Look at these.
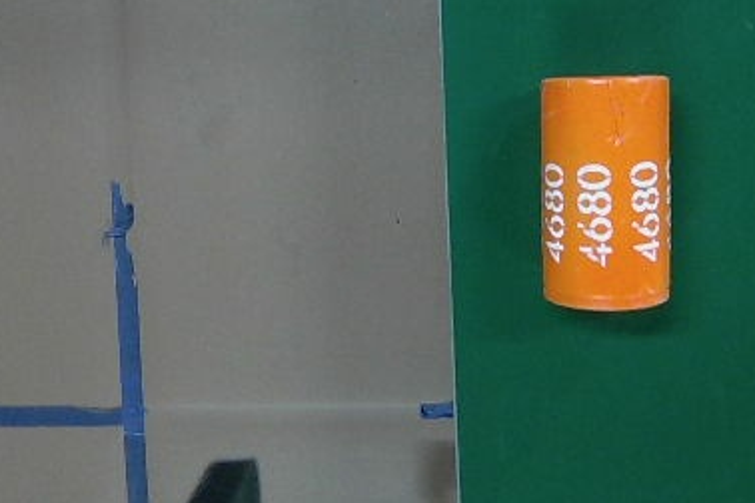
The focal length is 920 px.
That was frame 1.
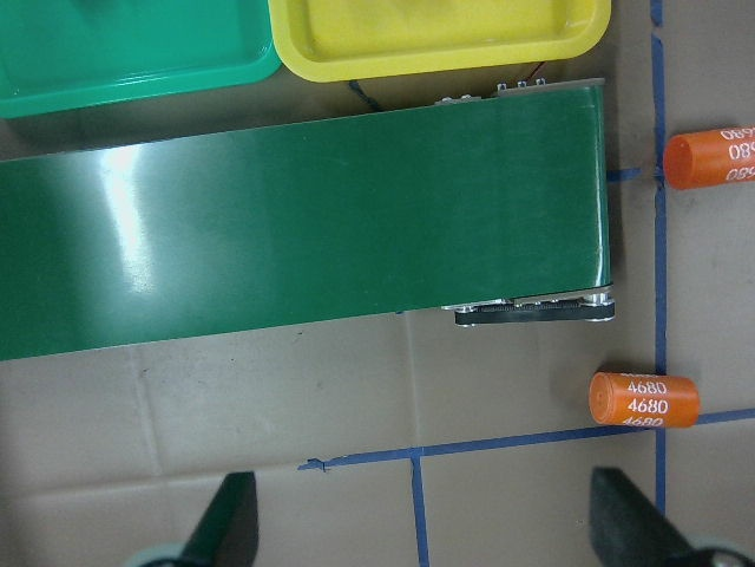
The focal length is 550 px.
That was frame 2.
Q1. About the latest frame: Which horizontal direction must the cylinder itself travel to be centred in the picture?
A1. Left.

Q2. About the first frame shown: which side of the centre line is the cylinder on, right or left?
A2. Right.

